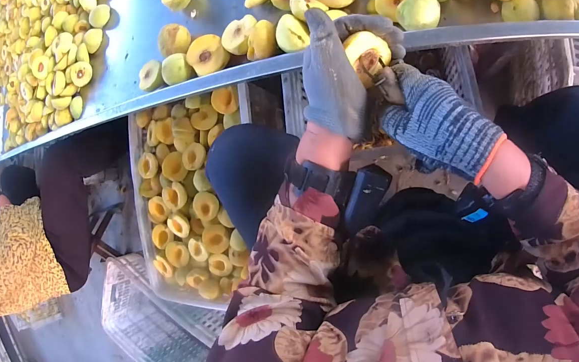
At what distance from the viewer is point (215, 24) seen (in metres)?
0.477

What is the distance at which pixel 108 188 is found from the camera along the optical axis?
3.812ft

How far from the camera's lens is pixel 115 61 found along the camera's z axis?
0.578 m

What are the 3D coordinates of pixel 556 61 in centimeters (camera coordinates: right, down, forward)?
(48.4, -20.5, 36.9)

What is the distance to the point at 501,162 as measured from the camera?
0.206 metres

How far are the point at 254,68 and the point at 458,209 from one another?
0.311 metres

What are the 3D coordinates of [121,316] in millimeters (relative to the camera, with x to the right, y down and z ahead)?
(-627, 514, 944)

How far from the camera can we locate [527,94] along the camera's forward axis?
532mm

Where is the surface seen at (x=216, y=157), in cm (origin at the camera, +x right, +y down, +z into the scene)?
(-10.2, -3.2, 42.1)

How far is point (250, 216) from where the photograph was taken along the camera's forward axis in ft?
1.421

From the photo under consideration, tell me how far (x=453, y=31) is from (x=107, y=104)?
676mm

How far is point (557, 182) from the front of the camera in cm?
19.9

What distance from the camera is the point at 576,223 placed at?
0.611 ft

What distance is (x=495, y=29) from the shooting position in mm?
278

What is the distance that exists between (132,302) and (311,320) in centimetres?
99.5

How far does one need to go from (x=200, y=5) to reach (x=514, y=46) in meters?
0.601

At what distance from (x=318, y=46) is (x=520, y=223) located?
0.805 feet

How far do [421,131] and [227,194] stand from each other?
281 millimetres
